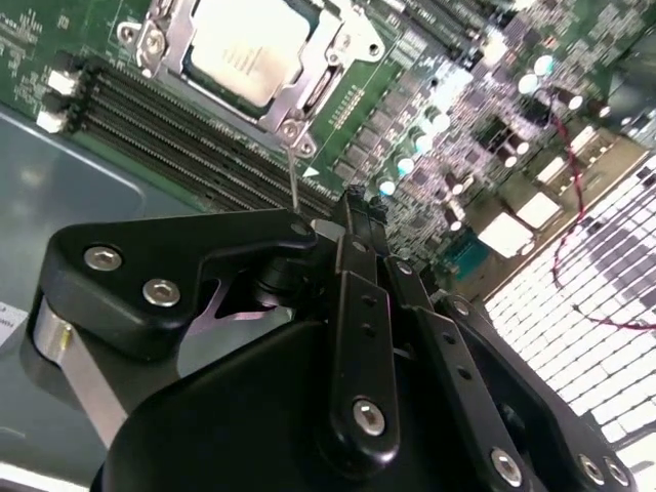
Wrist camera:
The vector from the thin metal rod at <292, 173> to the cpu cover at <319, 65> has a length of 55 mm.
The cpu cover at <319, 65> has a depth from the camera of 180 mm.
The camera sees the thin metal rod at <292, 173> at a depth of 210 mm.
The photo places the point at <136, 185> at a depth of 210 mm.
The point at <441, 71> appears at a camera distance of 186 mm.
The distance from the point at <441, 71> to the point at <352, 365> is 160 mm.
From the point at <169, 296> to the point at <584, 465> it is 83 mm.
